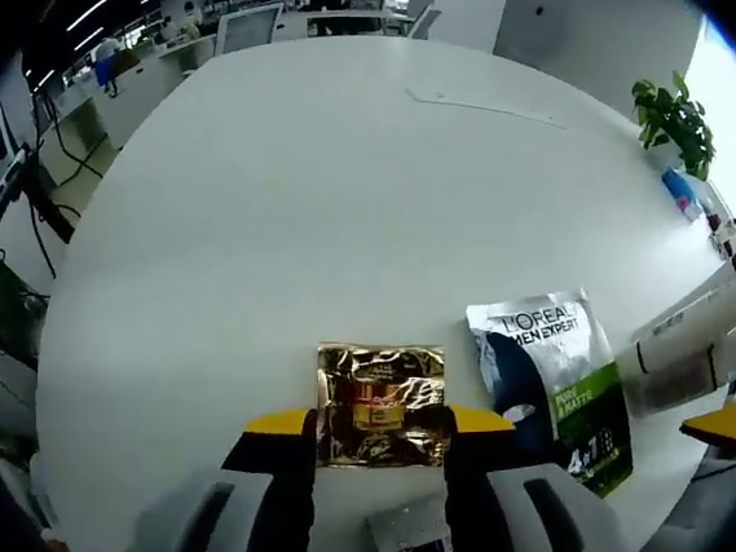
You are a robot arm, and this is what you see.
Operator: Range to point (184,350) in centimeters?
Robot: Around 13.2 centimetres.
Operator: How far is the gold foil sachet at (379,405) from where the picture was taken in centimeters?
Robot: Around 11.7 centimetres.
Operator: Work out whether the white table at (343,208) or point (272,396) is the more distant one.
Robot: The white table at (343,208).
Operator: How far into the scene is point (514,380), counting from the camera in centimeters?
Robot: Around 12.7 centimetres.
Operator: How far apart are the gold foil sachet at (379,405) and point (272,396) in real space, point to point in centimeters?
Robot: Around 5.5 centimetres.
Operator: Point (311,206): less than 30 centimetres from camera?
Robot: Yes.
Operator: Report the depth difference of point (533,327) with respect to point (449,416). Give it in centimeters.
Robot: Around 5.6 centimetres.
